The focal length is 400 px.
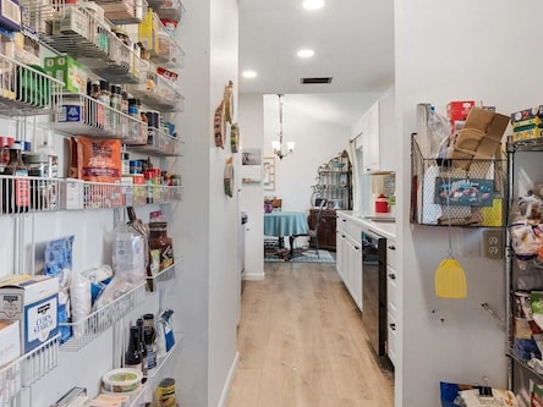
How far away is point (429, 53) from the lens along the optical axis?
6.29ft

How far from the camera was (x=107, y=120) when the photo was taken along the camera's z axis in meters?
1.13

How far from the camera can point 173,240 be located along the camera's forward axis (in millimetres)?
1863

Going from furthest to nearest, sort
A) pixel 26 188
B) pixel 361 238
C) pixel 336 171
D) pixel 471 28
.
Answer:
pixel 336 171, pixel 361 238, pixel 471 28, pixel 26 188

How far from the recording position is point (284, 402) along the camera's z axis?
8.23ft

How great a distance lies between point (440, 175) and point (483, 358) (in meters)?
0.90

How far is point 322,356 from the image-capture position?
3204 mm

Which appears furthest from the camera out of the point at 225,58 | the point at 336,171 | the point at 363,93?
the point at 336,171

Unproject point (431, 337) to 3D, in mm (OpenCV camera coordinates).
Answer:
(749, 635, 1961)

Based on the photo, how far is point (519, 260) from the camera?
5.82ft

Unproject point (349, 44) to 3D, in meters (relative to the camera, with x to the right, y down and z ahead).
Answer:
(0.73, -1.51, 3.84)

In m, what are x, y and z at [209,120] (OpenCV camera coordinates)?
(-0.30, -0.40, 1.91)

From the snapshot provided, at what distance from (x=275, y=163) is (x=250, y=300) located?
517 centimetres

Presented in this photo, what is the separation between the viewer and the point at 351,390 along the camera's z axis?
2.68 m

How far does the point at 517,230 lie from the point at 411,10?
3.58 ft

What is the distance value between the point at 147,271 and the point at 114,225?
209 mm

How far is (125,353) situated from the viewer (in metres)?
1.55

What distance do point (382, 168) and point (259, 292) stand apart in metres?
2.10

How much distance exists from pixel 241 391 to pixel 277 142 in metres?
6.77

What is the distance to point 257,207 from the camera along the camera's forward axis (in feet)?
18.7

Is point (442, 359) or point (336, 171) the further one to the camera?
point (336, 171)

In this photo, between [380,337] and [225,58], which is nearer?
[225,58]

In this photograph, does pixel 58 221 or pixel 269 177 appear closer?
pixel 58 221
